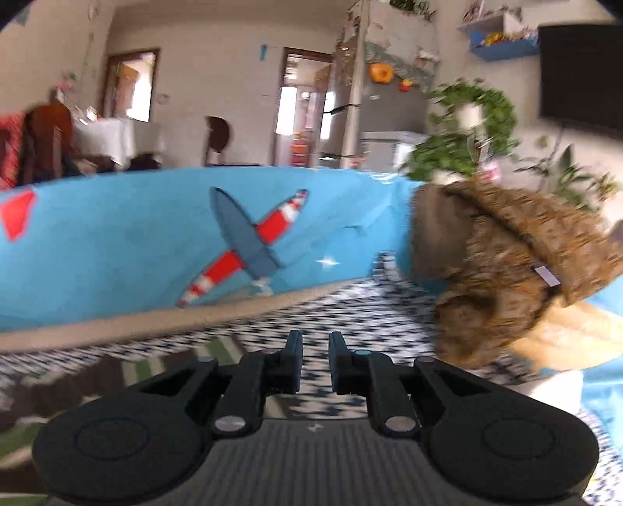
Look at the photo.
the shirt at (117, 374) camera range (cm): 21.6
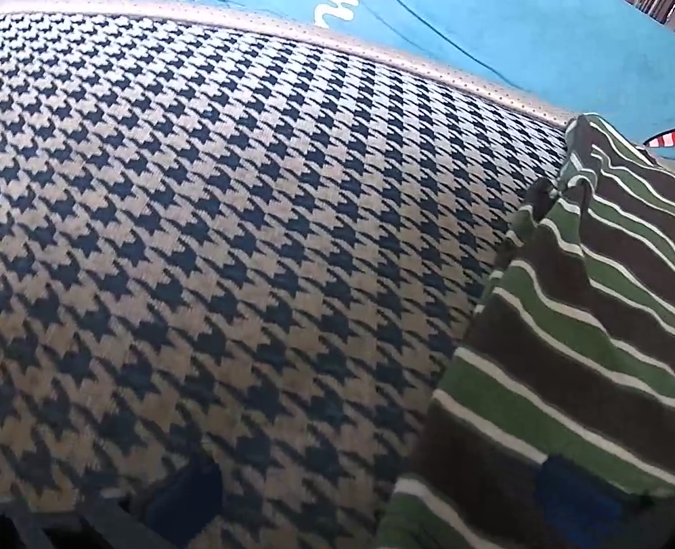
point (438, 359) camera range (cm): 21.7
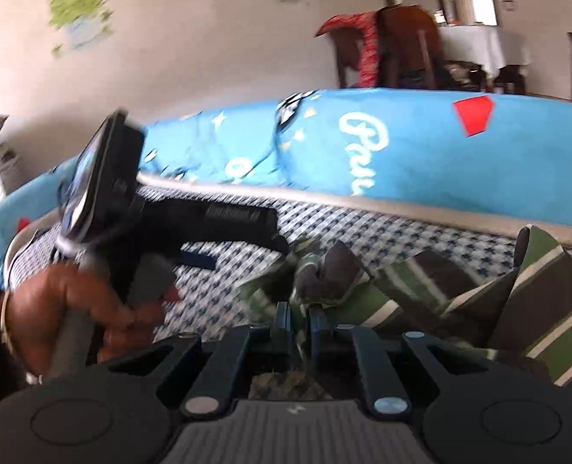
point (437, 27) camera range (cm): 112.7
